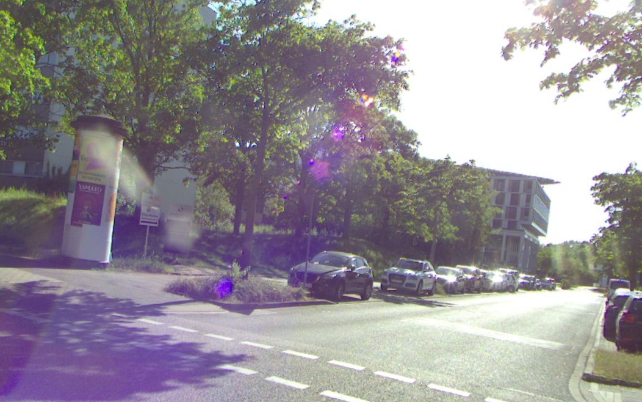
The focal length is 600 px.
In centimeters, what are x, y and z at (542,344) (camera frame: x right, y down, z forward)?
(540, 342, 1542)

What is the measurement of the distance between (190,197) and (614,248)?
43.9m

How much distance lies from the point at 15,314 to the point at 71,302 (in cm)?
199

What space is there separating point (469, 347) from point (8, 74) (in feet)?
38.6

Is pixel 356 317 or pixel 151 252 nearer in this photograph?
pixel 356 317

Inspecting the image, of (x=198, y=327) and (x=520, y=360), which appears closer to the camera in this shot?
(x=198, y=327)

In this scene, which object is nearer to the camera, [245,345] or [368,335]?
[245,345]

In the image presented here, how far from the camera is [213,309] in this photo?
1305cm

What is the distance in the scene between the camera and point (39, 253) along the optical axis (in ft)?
57.3

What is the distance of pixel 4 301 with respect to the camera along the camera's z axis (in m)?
9.70

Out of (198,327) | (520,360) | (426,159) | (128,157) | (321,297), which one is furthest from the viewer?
(426,159)

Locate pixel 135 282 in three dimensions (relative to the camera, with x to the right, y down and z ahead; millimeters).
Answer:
(-4862, 2041, 15199)

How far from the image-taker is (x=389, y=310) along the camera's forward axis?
65.5 ft

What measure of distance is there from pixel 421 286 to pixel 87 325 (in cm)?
2221

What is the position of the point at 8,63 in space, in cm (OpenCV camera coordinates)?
(-675, -288, 1255)

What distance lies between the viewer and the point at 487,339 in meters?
14.6

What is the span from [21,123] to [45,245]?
4.67 meters

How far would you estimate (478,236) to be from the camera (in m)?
74.4

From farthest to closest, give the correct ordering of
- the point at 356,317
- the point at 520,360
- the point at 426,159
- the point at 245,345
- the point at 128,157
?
the point at 426,159
the point at 128,157
the point at 356,317
the point at 520,360
the point at 245,345

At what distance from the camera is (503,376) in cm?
972

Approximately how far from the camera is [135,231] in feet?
84.3

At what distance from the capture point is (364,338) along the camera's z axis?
1176cm

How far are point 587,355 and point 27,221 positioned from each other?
2042 cm
